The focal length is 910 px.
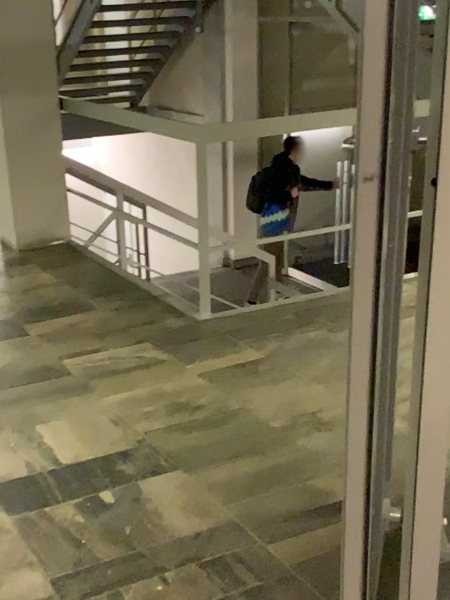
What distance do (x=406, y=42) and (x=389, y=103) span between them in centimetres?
10

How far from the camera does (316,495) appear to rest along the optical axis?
2737mm

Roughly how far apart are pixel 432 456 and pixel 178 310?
295cm

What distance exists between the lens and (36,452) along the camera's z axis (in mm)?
3064

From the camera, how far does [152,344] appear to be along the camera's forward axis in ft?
13.2

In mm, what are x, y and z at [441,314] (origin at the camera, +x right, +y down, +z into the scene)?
(367, 26, 1578)

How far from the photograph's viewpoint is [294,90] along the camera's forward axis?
4493 mm

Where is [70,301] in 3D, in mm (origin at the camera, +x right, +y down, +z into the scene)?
(-794, 8, 4671)

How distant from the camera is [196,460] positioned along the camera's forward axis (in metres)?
2.98

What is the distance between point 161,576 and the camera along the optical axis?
7.73ft

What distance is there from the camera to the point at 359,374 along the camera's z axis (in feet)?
5.63

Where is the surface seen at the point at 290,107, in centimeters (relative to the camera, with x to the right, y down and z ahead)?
(31, -92, 447)

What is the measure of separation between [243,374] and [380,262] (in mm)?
2076

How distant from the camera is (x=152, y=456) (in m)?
3.02

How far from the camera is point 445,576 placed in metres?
2.32
